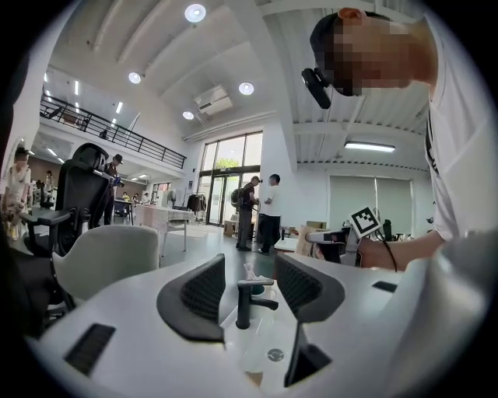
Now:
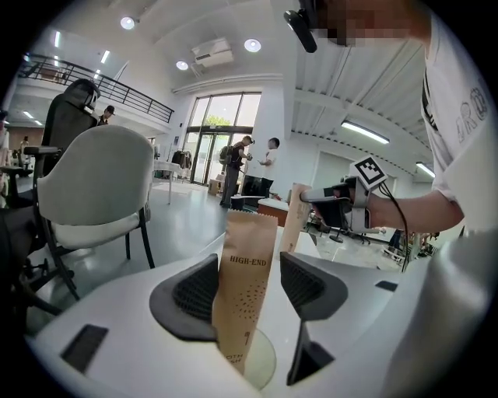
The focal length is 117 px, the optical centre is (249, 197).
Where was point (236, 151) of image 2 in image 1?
[247, 193]
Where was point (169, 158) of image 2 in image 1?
[184, 201]
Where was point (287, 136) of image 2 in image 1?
[294, 168]
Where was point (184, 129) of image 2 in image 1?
[196, 173]
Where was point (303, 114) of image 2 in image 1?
[305, 145]
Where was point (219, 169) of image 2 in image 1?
[232, 210]
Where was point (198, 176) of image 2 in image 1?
[213, 217]
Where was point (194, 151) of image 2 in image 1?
[207, 194]
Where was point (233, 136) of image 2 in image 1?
[242, 176]
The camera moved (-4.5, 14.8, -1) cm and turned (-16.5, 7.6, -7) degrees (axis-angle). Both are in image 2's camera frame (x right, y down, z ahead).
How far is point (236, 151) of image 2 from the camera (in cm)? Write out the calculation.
In image 1: (247, 193)
Lens distortion: small
Without the rotation = (247, 193) rotated by (16.5, -7.6, 7) degrees = (233, 157)
Parallax in y = 157 - 151 = 6 px, too small to triangulate
Estimated depth ≈ 236.0 cm
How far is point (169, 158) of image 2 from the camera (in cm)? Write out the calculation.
In image 1: (184, 201)
Lens distortion: too large to triangulate
Estimated depth ≈ 473.8 cm
